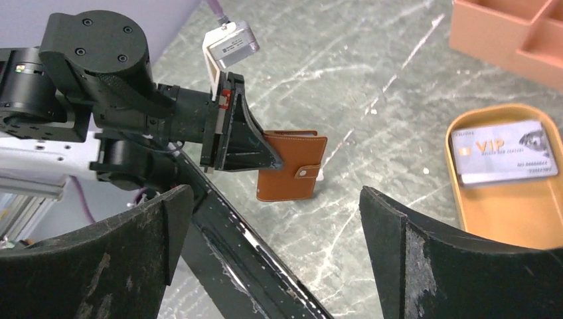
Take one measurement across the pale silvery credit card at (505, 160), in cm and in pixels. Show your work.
Actual span ≈ 6.5 cm
Edge pixels: (500, 124), (508, 181)
Span in the image = √((508 − 500)² + (181 − 124)²) = 58 px
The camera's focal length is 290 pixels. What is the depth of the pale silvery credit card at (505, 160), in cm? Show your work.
Depth = focal length × actual span ÷ span in the image = 290 × 6.5 ÷ 58 = 32.5 cm
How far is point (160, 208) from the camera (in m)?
0.114
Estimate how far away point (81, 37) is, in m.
0.206
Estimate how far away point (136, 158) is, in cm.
43.9
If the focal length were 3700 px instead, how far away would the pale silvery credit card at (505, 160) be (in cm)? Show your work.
Depth = focal length × actual span ÷ span in the image = 3700 × 6.5 ÷ 58 = 414.7 cm
